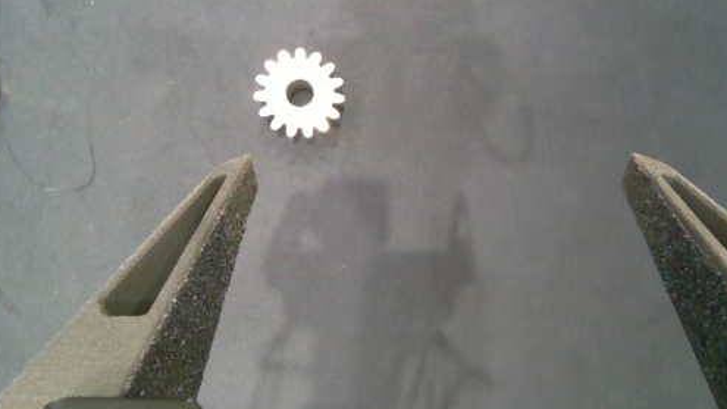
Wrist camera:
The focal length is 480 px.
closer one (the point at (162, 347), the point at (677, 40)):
The point at (162, 347)
